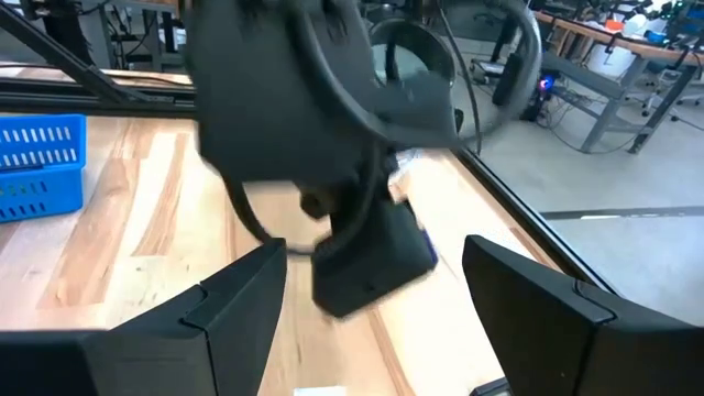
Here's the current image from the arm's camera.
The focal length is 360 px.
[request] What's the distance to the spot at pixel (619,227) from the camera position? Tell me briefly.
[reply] Close to 7.0ft.
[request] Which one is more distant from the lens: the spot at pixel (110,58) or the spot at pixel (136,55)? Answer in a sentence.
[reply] The spot at pixel (136,55) sits farther back.
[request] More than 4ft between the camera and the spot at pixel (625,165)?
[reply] yes
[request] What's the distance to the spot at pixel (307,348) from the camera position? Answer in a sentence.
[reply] It's 0.9ft away.
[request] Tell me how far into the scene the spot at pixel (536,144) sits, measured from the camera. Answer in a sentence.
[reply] I'd say 9.6ft.
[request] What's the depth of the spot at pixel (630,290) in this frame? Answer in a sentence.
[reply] It's 5.5ft away.
